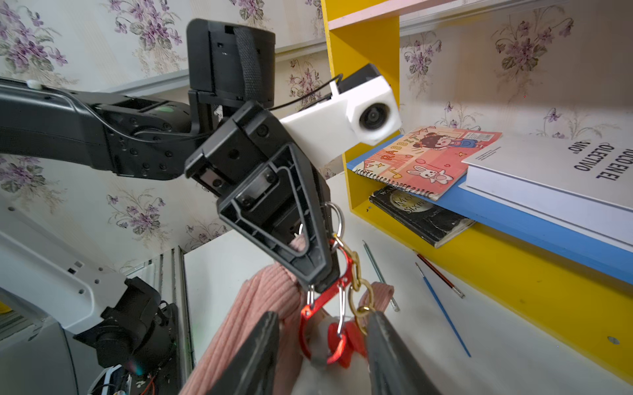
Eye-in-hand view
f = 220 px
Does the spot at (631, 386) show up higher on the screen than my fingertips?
No.

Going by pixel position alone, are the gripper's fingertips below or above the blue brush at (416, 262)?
The gripper's fingertips appear below the blue brush at (416, 262) in the picture.

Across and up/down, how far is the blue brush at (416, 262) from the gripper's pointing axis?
It's 194 mm to the right and 222 mm down.

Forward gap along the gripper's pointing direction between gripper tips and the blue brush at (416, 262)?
About 283 mm, forward only.

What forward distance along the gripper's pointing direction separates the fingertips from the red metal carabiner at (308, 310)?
9 mm in the pointing direction.

